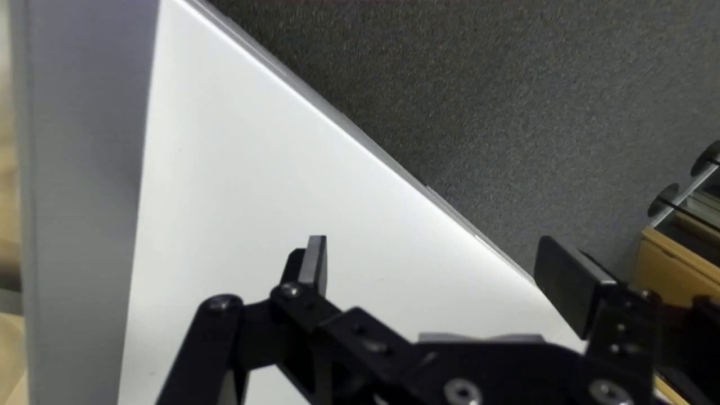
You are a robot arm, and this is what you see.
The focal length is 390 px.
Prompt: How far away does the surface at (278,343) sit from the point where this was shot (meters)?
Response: 0.11 m, roughly.

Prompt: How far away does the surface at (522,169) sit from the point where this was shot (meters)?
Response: 2.19 m, roughly.

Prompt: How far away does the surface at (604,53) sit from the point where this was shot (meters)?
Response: 1.94 m, roughly.

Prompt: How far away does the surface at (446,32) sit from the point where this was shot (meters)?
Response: 1.49 m, roughly.

